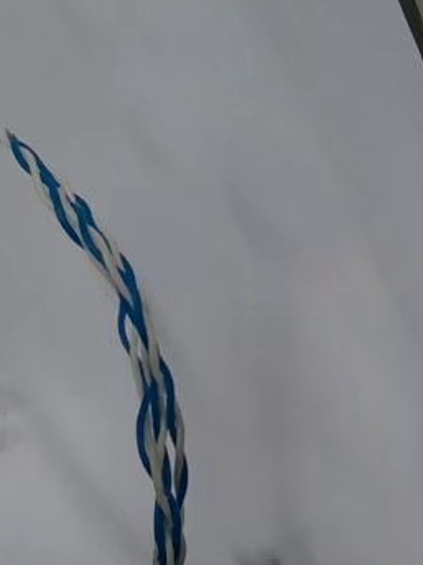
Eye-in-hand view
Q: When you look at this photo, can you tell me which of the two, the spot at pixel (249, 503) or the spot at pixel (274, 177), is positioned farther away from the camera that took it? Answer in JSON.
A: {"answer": "spot at pixel (249, 503)"}
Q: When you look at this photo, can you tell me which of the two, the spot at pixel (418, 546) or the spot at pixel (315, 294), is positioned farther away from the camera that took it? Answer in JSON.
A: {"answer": "spot at pixel (418, 546)"}
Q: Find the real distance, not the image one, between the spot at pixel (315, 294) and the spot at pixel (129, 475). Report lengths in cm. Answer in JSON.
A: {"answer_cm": 6.0}
